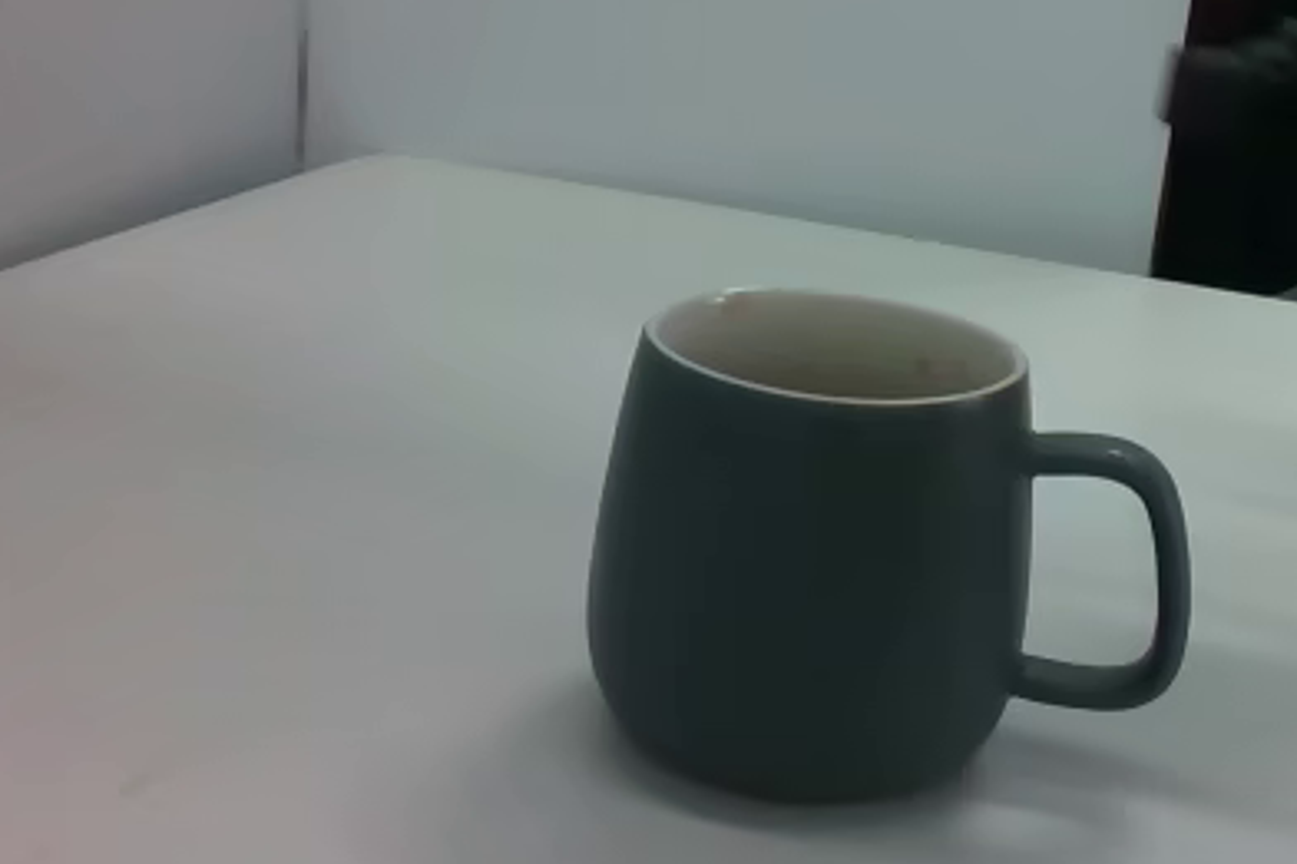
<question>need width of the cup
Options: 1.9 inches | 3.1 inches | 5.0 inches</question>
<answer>5.0 inches</answer>
